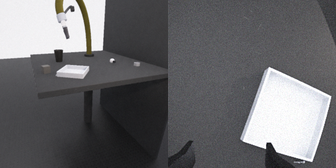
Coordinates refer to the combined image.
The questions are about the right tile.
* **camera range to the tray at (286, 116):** 35.1 cm.
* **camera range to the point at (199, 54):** 33.0 cm.
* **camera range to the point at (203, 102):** 31.8 cm.
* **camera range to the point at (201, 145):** 30.4 cm.
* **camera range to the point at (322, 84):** 38.9 cm.
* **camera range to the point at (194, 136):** 30.3 cm.
